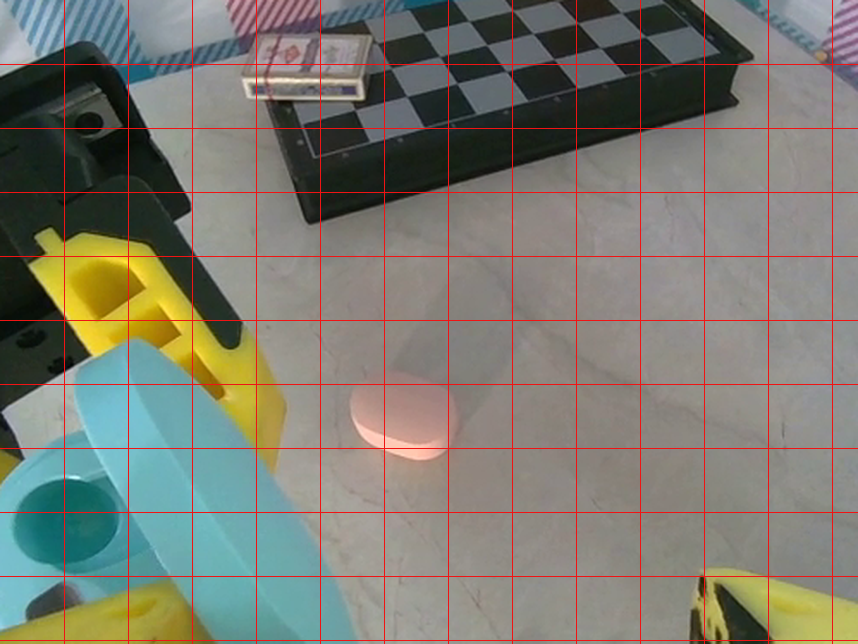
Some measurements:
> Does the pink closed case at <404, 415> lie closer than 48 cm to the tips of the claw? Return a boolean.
true
